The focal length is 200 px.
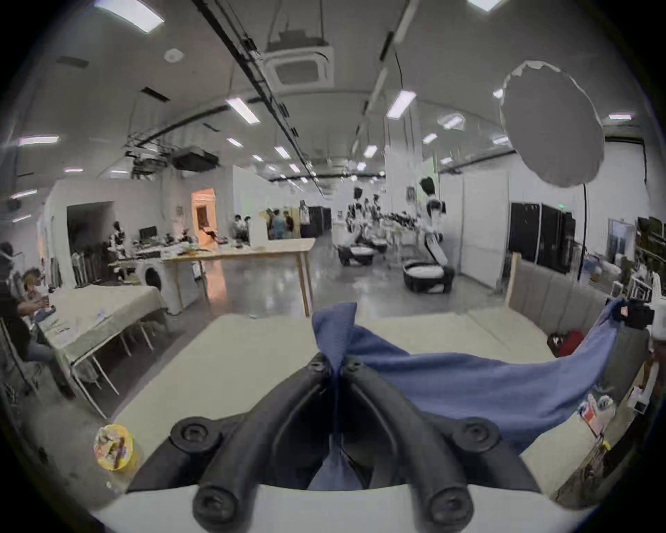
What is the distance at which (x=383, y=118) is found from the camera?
5108mm

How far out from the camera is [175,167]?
185.07 inches

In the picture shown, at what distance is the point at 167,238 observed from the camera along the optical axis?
12.094 feet

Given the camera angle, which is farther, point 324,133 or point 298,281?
point 324,133

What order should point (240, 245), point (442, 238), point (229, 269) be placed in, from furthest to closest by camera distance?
point (229, 269) > point (442, 238) > point (240, 245)

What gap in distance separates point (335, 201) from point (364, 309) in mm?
6501

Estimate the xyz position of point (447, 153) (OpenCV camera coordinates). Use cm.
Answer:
(510.6, -506.5, 686.7)

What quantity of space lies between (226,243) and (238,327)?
150.8cm

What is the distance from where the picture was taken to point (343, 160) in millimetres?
7713

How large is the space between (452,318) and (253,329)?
3.850 feet

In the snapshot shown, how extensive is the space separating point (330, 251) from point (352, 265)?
66.37 inches

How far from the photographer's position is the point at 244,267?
437.0 centimetres

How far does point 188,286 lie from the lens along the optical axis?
7.251 ft

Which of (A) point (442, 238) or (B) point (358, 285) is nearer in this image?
(A) point (442, 238)

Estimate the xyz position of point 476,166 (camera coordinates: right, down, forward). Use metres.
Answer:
(6.484, -4.541, 6.632)

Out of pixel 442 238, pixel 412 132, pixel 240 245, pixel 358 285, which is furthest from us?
pixel 412 132

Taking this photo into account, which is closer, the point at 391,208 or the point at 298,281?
the point at 298,281

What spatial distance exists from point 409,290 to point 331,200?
6.197 metres

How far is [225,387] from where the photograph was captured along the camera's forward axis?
593 mm

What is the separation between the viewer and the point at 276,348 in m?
0.863

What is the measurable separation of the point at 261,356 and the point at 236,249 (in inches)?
57.11

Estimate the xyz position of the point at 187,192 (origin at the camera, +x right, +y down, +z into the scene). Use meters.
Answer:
(-5.687, -2.916, 5.949)

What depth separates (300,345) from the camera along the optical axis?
2.937 ft
